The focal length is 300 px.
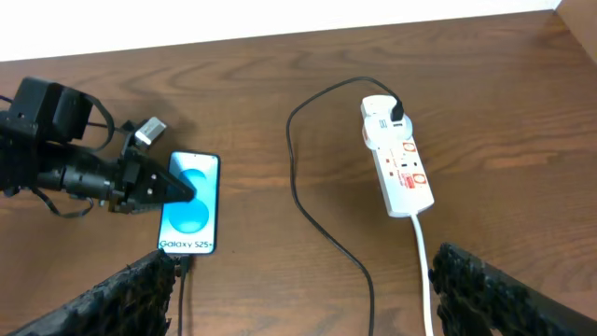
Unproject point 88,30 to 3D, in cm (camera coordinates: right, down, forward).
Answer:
(-40.4, -26.6, 58.4)

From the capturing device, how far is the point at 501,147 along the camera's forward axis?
0.47m

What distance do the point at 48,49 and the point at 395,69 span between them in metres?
0.70

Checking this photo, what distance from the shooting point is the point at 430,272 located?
0.09 metres

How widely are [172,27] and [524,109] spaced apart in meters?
0.66

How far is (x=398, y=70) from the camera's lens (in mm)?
565

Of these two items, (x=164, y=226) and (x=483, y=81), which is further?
(x=483, y=81)

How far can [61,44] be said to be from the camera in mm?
606

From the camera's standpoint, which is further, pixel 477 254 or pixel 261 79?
pixel 261 79

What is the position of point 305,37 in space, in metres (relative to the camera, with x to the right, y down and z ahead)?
(0.021, -0.266, 0.623)

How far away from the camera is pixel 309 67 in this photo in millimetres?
582

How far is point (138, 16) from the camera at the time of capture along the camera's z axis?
56.7cm

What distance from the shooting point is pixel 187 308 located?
1.283 feet

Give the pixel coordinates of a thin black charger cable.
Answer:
[293,164]

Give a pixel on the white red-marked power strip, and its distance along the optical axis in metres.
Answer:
(401, 168), 0.438 metres

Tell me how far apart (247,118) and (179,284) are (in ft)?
0.93

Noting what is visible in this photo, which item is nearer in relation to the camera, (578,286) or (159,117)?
(578,286)

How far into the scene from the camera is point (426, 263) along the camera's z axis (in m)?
0.39

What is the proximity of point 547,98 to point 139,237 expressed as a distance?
2.283ft
